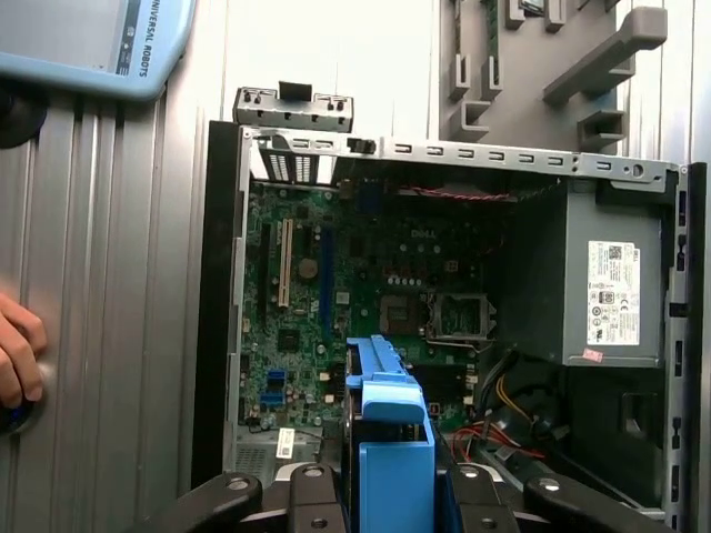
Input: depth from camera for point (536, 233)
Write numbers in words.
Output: Thirty-seven centimetres.
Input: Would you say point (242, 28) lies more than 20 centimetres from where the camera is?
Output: Yes.
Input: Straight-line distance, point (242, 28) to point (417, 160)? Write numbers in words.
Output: Twenty-nine centimetres.
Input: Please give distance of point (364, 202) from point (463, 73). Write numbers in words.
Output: Seventeen centimetres.
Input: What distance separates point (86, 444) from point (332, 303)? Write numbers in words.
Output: Twenty-eight centimetres.
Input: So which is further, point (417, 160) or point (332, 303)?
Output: Point (332, 303).
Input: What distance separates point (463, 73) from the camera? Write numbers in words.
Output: Forty-five centimetres.
